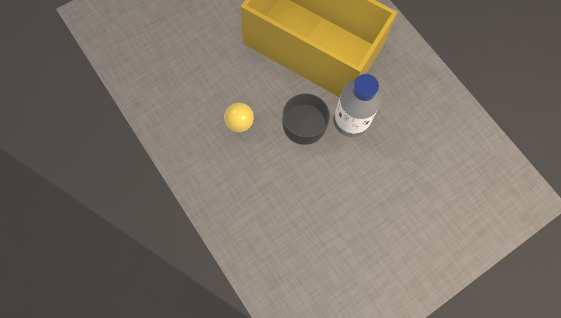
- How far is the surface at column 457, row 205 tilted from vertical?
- 90 deg
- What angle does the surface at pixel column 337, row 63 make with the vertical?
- 1 deg
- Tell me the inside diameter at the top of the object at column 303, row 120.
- 0.061 metres
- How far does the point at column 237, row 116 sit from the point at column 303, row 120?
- 0.098 metres
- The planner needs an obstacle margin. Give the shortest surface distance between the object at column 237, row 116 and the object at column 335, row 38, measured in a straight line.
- 0.089 metres
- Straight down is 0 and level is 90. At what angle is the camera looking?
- 18 deg
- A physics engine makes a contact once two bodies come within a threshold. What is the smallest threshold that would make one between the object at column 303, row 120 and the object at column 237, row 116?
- 0.039 metres
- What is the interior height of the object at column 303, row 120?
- 0.031 metres
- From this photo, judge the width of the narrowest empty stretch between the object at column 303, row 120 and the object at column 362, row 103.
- 0.010 metres
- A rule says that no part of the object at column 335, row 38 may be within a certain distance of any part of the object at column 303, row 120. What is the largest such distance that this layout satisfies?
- 0.031 metres
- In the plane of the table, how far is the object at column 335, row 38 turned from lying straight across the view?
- 31 deg
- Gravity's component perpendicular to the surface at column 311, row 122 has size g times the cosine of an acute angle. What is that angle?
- 0 deg
